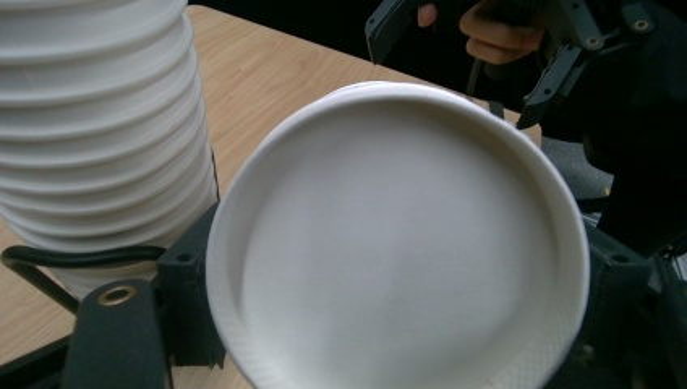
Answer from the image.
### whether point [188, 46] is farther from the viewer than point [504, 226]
Yes

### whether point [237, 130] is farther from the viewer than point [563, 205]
Yes

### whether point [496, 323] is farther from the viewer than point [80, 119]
No

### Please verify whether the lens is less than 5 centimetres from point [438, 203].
No

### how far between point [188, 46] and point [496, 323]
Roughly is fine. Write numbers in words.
Thirteen centimetres

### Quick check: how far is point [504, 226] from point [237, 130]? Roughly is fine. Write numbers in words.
Thirty-seven centimetres

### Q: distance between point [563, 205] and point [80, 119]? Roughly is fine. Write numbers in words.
Thirteen centimetres

